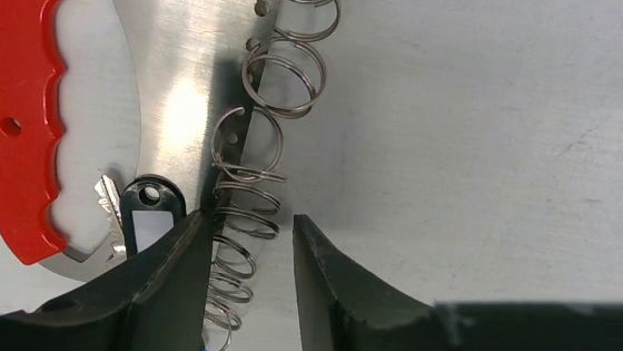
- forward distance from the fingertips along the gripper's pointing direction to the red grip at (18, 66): 3 cm
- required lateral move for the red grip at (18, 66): left
